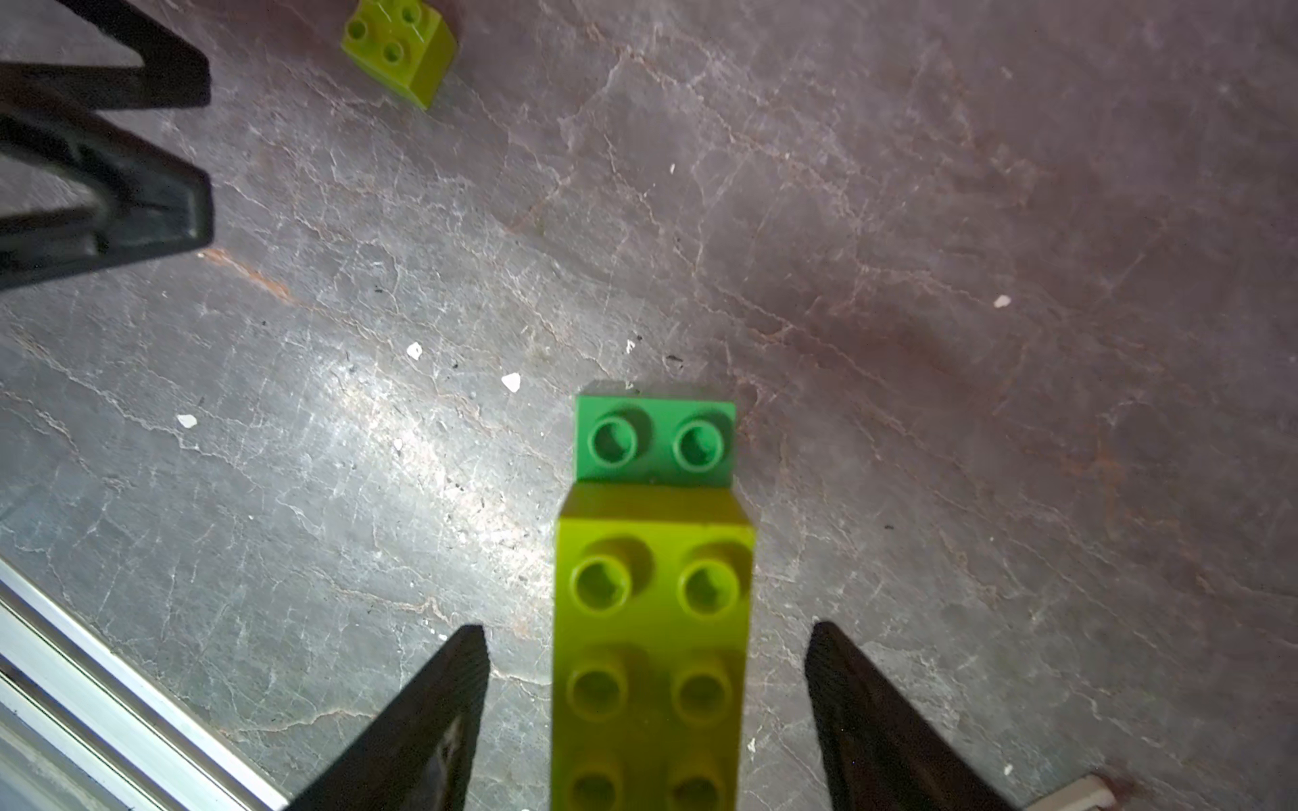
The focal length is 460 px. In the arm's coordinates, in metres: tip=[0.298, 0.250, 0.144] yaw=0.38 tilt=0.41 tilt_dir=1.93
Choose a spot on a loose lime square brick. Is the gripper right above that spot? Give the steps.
Loose lime square brick: at (399, 50)
Going straight down, the gripper lands at: (645, 656)
Error right in the image ≈ -0.102 m
Error up in the image ≈ 0.179 m
Image right, in the arm's axes = (cos(yaw), sin(yaw)) = (cos(0.38), sin(0.38)) = (0.929, 0.371)
Image up, in the arm's axes = (-sin(yaw), cos(yaw)) = (-0.371, 0.929)
Move = error right × image right + error up × image up = -0.102 × (0.929, 0.371) + 0.179 × (-0.371, 0.929) = (-0.161, 0.128) m
Goal = tip + move = (0.298, 0.250) + (-0.161, 0.128) = (0.137, 0.378) m
Distance to move = √((-0.161)² + 0.128²) = 0.206 m
Lined up (within 0.02 m)? 0.206 ≥ 0.02, so no
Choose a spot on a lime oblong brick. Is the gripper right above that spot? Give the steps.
Lime oblong brick: at (657, 701)
Going straight down, the gripper lands at: (645, 656)
Error right in the image ≈ 0.002 m
Error up in the image ≈ 0.008 m, ignoring height (the point only appears below the landing spot because of the viewpoint)
Image right, in the arm's axes = (cos(yaw), sin(yaw)) = (cos(0.38), sin(0.38)) = (0.929, 0.371)
Image up, in the arm's axes = (-sin(yaw), cos(yaw)) = (-0.371, 0.929)
Move = error right × image right + error up × image up = 0.002 × (0.929, 0.371) + 0.008 × (-0.371, 0.929) = (-0.001, 0.008) m
Goal = tip + move = (0.298, 0.250) + (-0.001, 0.008) = (0.297, 0.258) m
Distance to move = √((-0.001)² + 0.008²) = 0.008 m
Lined up (within 0.02 m)? 0.008 < 0.02, so yes
